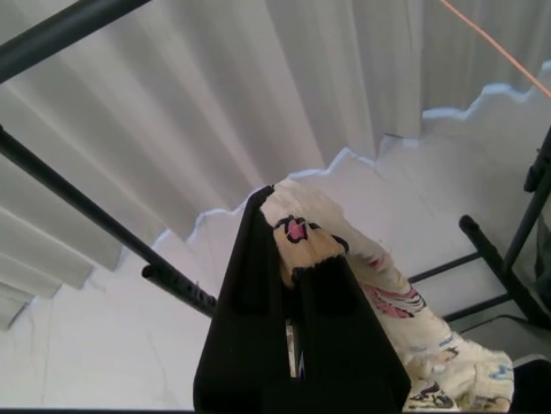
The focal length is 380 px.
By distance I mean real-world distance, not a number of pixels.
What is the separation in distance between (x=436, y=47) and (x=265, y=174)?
69.9 cm

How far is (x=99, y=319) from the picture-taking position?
57.72 inches

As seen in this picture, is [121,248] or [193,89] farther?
[121,248]

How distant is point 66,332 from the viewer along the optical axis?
57.99 inches

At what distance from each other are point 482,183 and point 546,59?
519mm

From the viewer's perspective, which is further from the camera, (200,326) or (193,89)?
(200,326)

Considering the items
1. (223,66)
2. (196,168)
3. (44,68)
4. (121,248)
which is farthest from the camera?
(121,248)

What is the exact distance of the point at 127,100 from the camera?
105.3cm

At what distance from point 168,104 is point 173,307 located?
0.761 meters

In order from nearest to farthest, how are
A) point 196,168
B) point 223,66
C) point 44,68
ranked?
point 44,68
point 223,66
point 196,168

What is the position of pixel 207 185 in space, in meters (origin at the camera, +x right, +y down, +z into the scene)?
(-0.262, -0.080, 1.415)

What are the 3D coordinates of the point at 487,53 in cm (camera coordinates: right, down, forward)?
(70.9, -51.5, 130.6)

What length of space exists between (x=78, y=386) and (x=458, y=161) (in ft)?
5.344

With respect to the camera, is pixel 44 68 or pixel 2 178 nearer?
pixel 44 68

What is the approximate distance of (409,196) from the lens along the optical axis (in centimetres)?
137.2

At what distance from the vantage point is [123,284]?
1.518 m

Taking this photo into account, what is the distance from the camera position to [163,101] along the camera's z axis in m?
1.084

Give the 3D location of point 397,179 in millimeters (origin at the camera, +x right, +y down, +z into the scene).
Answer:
(449, -99, 1418)

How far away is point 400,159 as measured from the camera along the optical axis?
146.0 cm

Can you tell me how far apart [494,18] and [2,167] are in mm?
1603

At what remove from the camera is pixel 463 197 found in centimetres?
131.3

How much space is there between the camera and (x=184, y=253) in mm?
1522

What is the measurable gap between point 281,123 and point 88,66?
637 mm
